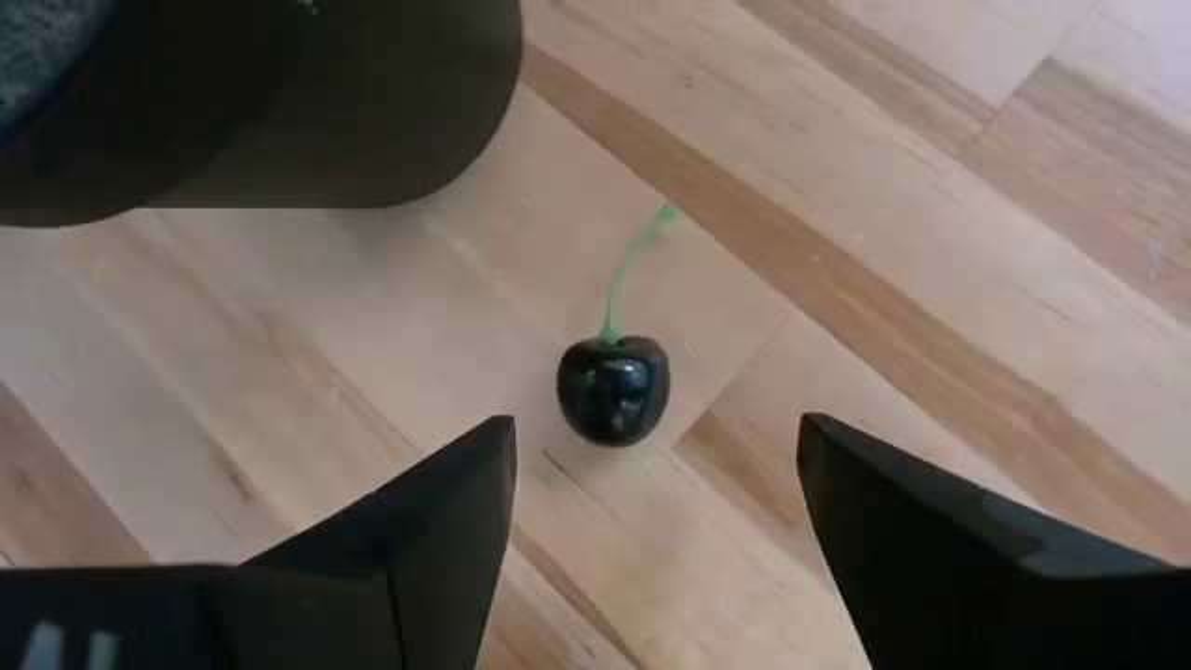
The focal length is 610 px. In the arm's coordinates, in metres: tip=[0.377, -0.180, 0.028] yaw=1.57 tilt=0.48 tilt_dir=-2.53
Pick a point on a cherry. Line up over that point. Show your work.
Cherry: pixel (611, 388)
Where the gripper would land: (694, 419)
Gap right in the picture ≈ -0.014 m
Gap up in the picture ≈ 0.008 m
Picture right, in the arm's axes = (cos(yaw), sin(yaw)) = (cos(1.57), sin(1.57)) = (0.001, 1.000)
Picture up, in the arm's axes = (-sin(yaw), cos(yaw)) = (-1.000, 0.001)
Move = gap right * picture right + gap up * picture up = -0.014 * (0.001, 1.000) + 0.008 * (-1.000, 0.001) = (-0.008, -0.014) m
New position = tip + move = (0.377, -0.180) + (-0.008, -0.014) = (0.369, -0.194) m
Distance to move = sqrt((-0.008)^2 + (-0.014)^2) = 0.016 m
Lined up before the move (within 0.02 m)? 0.016 < 0.02, so yes
